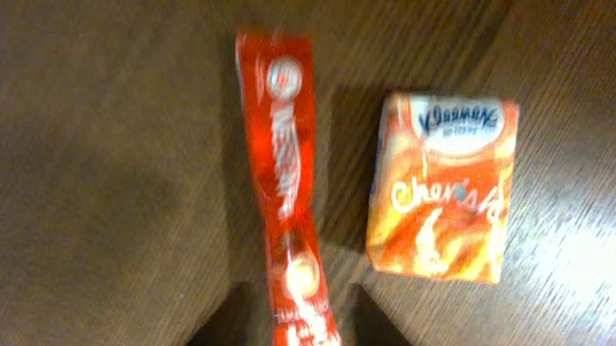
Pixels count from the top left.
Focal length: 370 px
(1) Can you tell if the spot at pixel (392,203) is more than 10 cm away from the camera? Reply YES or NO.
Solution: YES
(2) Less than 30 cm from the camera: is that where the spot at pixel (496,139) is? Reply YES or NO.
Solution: YES
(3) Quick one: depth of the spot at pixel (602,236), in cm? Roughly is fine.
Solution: approx. 18 cm
